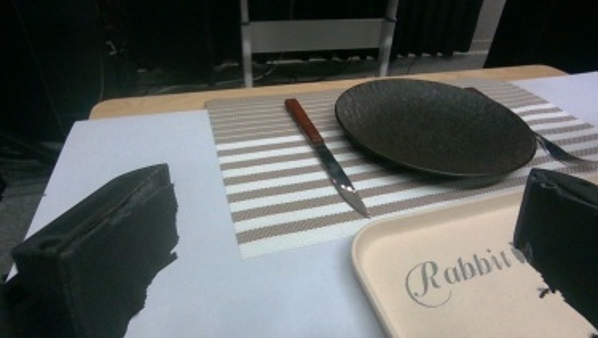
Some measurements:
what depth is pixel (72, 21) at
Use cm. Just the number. 118.6
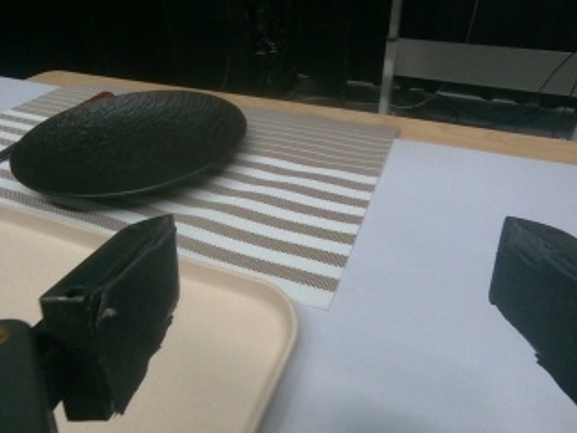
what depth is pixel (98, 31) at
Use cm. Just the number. 146.7
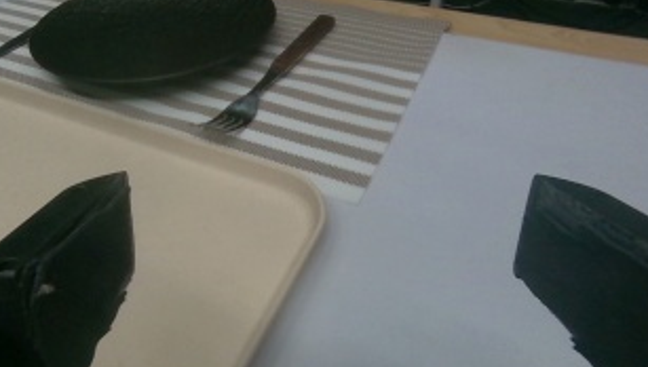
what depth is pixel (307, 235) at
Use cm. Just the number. 24.0
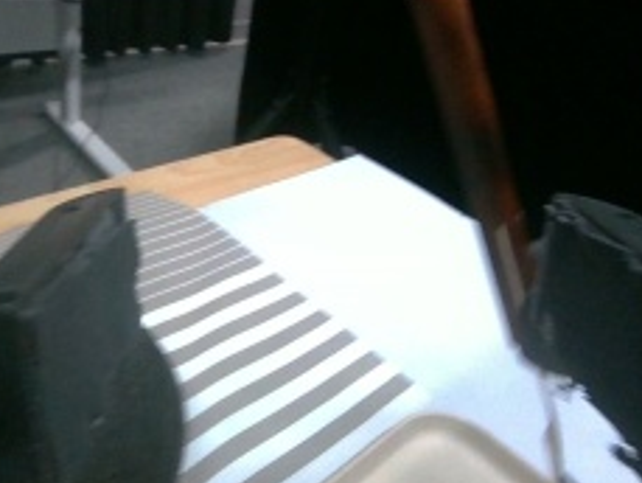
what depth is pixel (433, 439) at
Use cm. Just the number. 34.4
